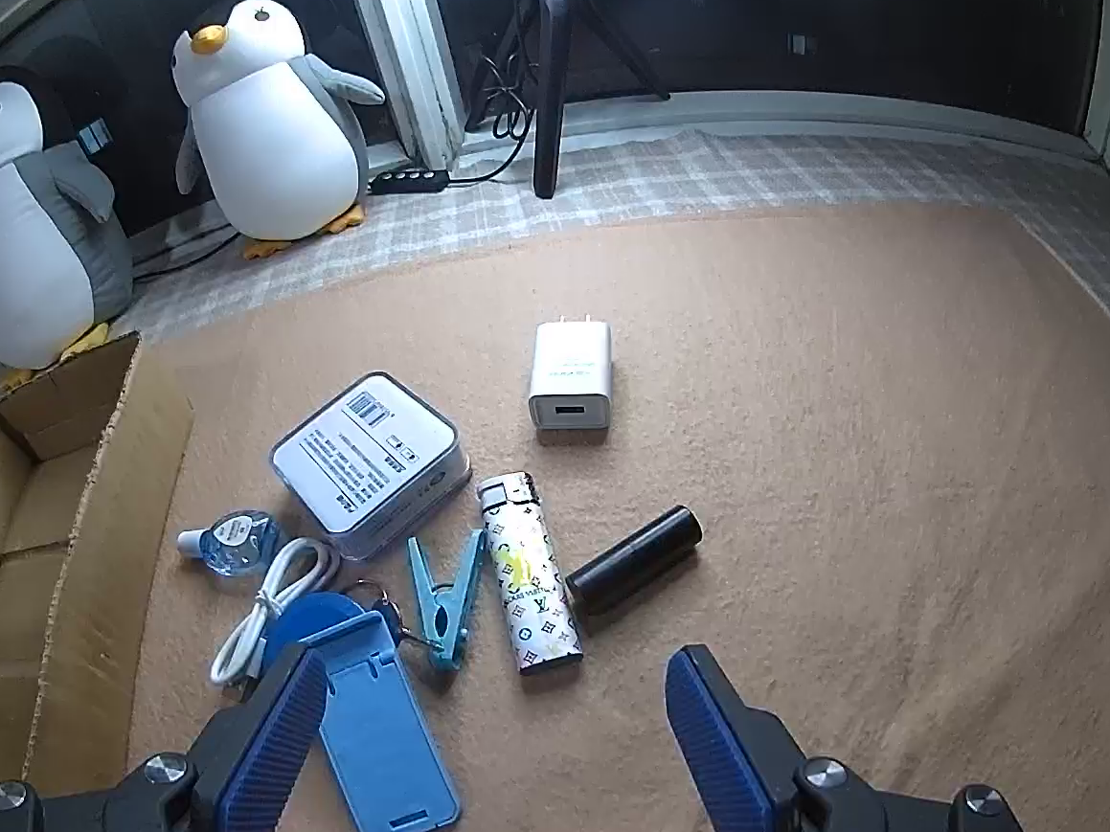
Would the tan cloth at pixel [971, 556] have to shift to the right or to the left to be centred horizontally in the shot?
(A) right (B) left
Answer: B
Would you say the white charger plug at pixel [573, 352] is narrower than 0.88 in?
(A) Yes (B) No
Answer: B
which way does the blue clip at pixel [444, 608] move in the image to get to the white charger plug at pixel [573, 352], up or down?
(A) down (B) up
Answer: B
